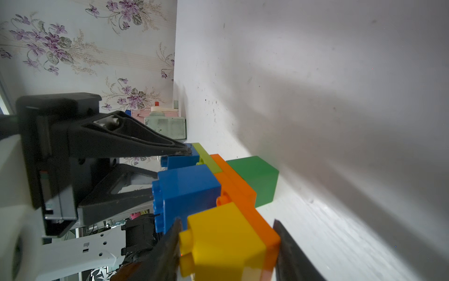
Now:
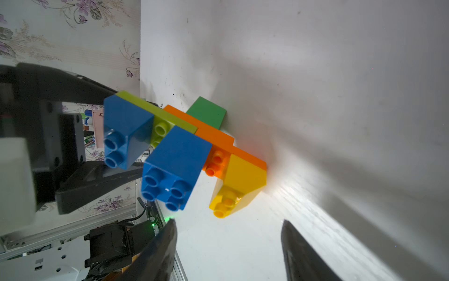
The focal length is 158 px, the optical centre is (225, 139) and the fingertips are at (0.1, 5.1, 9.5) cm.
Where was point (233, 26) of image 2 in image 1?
[278, 32]
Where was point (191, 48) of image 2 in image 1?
[227, 54]
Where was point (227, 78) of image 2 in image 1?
[268, 91]
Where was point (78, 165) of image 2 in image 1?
[109, 170]
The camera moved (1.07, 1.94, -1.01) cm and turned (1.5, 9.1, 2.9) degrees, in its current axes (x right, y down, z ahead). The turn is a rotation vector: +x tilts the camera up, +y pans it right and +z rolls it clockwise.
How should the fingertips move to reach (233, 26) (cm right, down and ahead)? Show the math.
Same point in image 1: (278, 32)
Lens distortion: small, but non-square pixels can throw off triangulation
Depth by eye ~ 14.5 cm
Right of the camera ~ 0.8 cm
Down from the camera ~ -9.7 cm
Offset = (right, down, depth) - fingertips = (0.8, -9.7, 14.5) - (0.1, 5.1, 9.5) = (0.7, -14.8, 5.0) cm
Between the fingers? no
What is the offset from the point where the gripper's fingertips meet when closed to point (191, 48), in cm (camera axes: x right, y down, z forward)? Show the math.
Same point in image 1: (227, 54)
Lens distortion: small
With the camera's turn undone = (227, 54) rotated by (-1.5, -9.1, -2.9) degrees = (198, 59)
Parallax in y = 59 - 48 = 11 px
Pixels from centre = 59 - 139 = -80 px
Depth = (focal length * move down - pixels from centre * move ahead) / parallax = (158 * 1.94 - (-80) * (-1.01)) / 11 = (306.52 - 80.8) / 11 = 225.72 / 11 = 20.5 cm
Right of the camera ~ -4.3 cm
Down from the camera ~ -11.1 cm
Offset = (right, down, depth) - fingertips = (-4.3, -11.1, 20.5) - (0.1, 5.1, 9.5) = (-4.4, -16.2, 11.0) cm
Between the fingers? no
